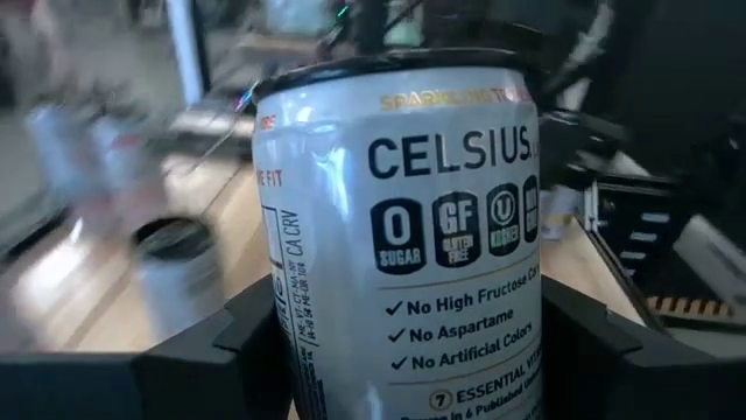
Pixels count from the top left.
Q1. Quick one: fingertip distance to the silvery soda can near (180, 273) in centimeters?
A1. about 18.4 cm

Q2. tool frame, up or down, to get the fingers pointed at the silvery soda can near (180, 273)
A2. down

